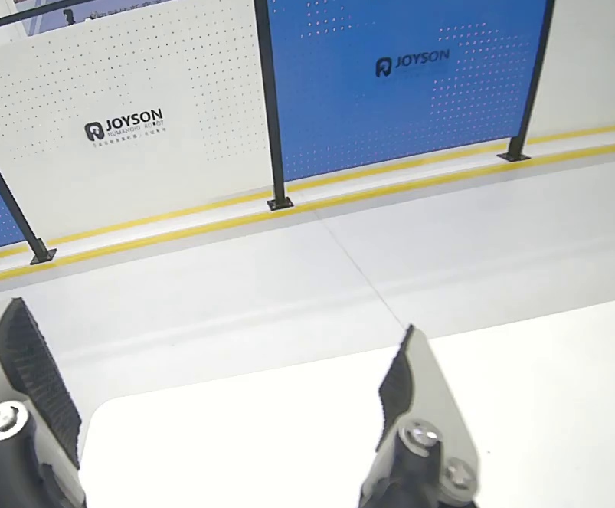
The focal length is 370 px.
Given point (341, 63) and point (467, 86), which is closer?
point (341, 63)

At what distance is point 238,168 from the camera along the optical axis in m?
2.064

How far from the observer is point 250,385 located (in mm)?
443

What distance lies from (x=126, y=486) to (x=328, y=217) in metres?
1.784

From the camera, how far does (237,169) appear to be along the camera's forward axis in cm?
206.2

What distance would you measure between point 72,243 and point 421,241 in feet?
6.090

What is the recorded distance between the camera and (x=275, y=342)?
1.347 meters

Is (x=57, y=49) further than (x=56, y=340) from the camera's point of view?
Yes

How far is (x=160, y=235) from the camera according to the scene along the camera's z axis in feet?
6.402

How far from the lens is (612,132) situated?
2.655 metres

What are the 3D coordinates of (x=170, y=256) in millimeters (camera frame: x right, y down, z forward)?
(-697, 2, 1822)

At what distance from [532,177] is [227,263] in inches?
67.12

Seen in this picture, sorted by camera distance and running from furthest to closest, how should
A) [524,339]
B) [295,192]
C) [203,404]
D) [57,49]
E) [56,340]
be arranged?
[295,192]
[57,49]
[56,340]
[524,339]
[203,404]

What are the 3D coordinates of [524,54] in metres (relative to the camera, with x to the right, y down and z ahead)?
(1.117, -1.027, 2.259)

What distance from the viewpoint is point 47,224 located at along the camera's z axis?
1.845 meters

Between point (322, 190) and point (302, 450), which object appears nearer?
point (302, 450)

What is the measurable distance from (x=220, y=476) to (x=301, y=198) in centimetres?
192.3

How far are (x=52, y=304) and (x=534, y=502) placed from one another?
188.9 cm

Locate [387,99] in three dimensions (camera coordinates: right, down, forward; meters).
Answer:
(0.403, -0.790, 2.142)

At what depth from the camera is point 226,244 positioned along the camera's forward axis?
6.139 feet

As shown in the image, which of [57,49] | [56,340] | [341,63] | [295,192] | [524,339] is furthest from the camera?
[295,192]

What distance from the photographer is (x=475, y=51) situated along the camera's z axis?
2.169 metres

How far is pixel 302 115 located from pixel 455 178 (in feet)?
2.980
